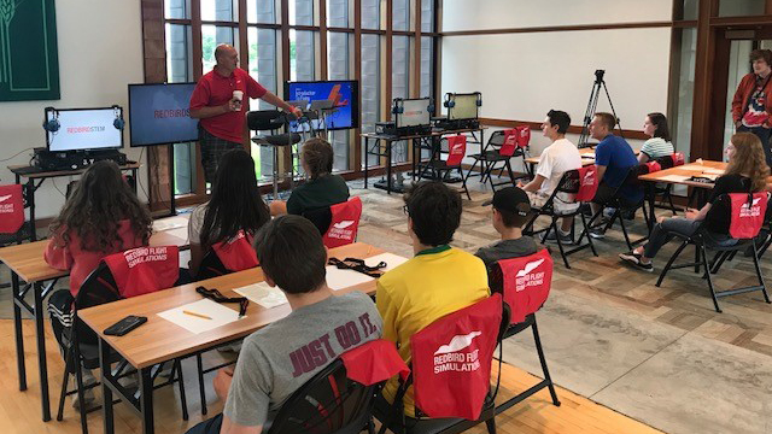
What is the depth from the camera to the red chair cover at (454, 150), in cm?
844.5
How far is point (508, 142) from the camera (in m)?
9.008
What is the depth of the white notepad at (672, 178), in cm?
587.1
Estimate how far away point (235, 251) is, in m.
3.217
